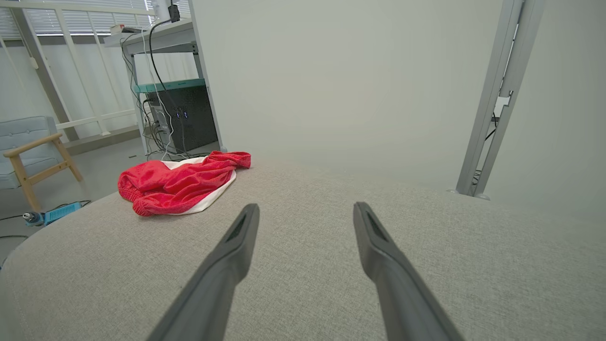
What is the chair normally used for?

Sitting on.

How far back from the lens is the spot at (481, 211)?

332 mm.

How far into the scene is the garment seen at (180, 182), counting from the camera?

379 mm.

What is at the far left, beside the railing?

It is a chair with wooden arms and a blue-grey cushion.

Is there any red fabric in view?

Yes, a crumpled piece of red and white fabric is lying on the grey surface.

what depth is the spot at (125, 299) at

239 mm.

